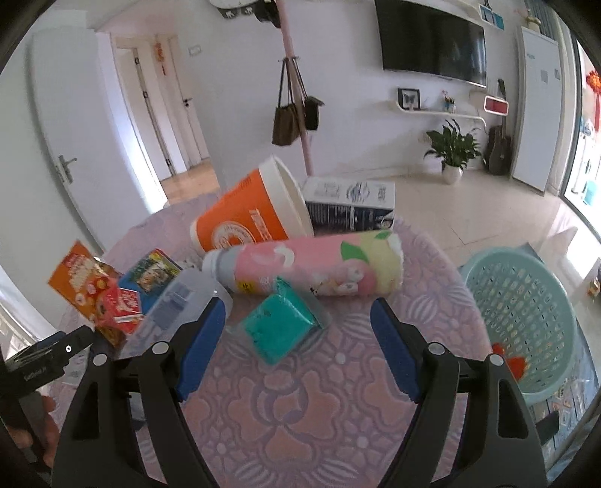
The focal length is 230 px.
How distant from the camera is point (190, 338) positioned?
0.077m

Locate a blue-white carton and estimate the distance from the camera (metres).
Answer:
(349, 206), 0.224 metres

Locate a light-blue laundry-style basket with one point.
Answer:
(521,315)

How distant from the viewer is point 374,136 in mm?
1569

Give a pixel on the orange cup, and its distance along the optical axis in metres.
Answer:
(248, 218), 0.206 metres

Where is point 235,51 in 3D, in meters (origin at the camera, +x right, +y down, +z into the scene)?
(-0.423, -1.260, 1.075)

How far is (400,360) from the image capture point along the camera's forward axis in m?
0.073

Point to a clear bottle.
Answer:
(180, 304)

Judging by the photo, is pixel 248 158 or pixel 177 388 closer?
pixel 177 388

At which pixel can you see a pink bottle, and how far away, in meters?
(319,267), 0.166 meters

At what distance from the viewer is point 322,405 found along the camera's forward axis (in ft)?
0.427

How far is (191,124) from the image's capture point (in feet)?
8.616

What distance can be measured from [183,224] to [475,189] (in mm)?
2076

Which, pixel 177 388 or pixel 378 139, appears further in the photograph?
pixel 378 139

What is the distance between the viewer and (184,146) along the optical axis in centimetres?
274.5

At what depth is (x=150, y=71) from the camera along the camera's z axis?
1.831m

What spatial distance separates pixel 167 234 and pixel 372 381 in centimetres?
33.3

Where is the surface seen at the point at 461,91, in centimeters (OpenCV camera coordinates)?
(137.2, -130.0, 126.7)

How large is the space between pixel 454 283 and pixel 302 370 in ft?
0.502

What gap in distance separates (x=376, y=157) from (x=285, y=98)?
861 millimetres

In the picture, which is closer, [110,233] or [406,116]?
[110,233]

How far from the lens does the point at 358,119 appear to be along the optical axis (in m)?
1.477

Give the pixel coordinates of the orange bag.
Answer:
(79, 277)
